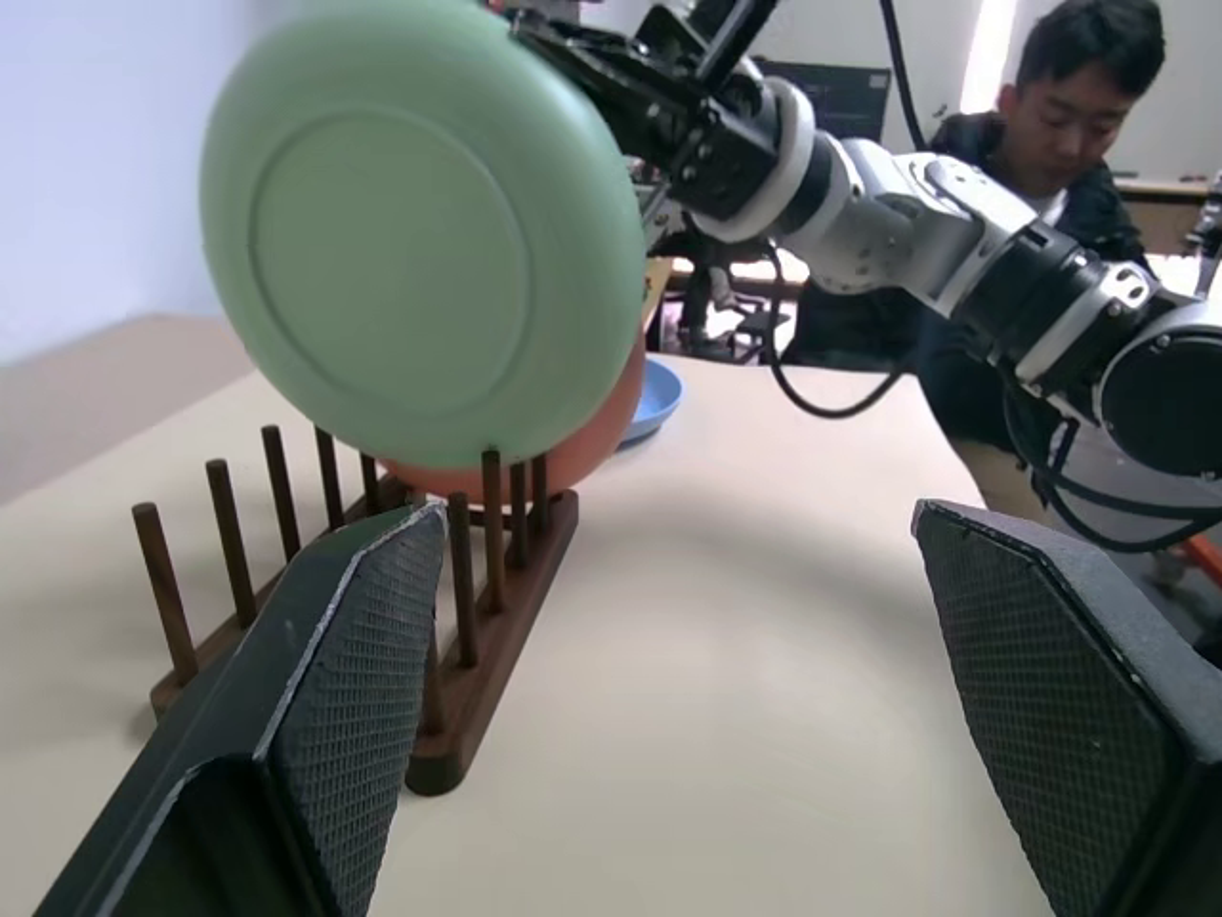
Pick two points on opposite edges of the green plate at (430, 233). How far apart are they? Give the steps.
Real span ≈ 16.7 cm
Endpoints: (210, 267), (634, 202)
Span in pixels = √((634 - 210)² + (267 - 202)²) = 429 px
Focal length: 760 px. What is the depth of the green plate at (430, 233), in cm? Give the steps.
Depth = focal length × real span / span in pixels = 760 × 16.7 / 429 = 29.6 cm
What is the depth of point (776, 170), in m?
0.316
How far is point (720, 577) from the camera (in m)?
0.401
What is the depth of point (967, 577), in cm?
9.0
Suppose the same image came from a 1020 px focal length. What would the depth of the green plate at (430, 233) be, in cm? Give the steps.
Depth = focal length × real span / span in pixels = 1020 × 16.7 / 429 = 39.7 cm
